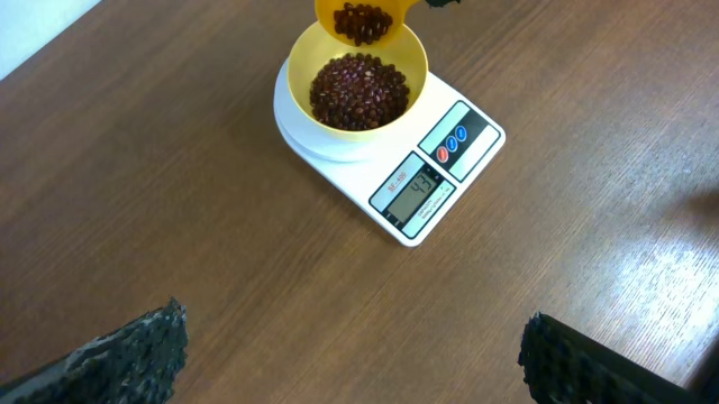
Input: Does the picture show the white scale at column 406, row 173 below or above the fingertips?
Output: The white scale at column 406, row 173 appears above the fingertips in the picture.
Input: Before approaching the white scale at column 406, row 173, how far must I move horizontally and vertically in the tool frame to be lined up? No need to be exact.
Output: The gripper should go 4 cm to the right and 6 cm down.
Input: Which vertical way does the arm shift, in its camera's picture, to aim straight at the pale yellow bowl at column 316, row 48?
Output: Up in the wrist-cam view.
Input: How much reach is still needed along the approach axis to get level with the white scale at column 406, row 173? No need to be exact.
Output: Still 25 cm.
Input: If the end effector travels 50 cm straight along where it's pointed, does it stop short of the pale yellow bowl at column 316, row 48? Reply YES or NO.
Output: NO
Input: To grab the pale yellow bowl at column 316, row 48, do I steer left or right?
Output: Left, I think.
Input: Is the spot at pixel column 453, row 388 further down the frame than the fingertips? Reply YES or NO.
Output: YES.
